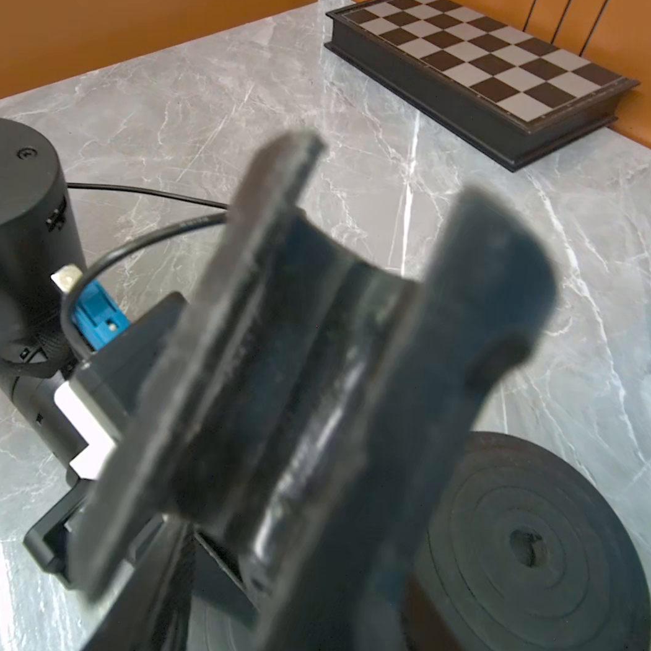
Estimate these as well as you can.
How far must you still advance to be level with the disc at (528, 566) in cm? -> 5.6
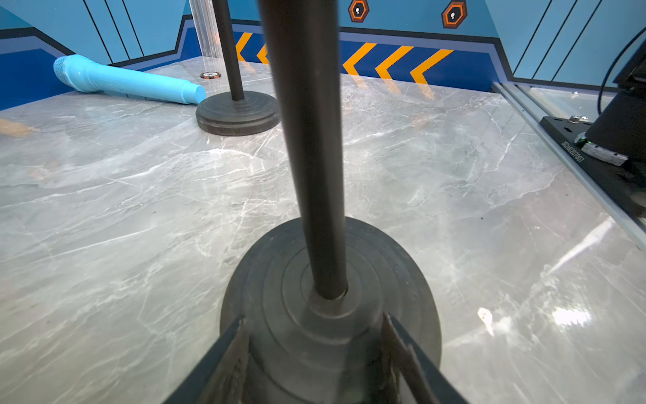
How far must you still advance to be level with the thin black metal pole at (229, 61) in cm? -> 25.2
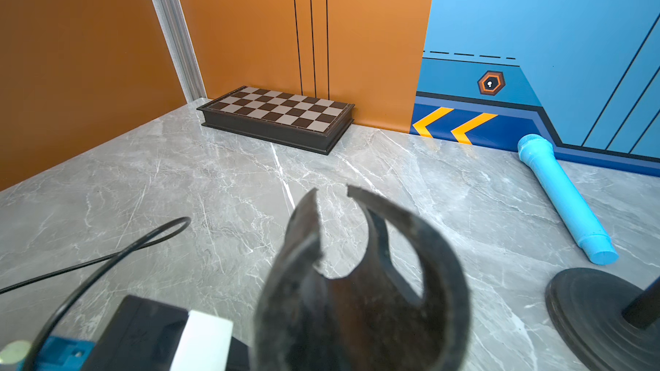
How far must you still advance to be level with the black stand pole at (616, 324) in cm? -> 7.7
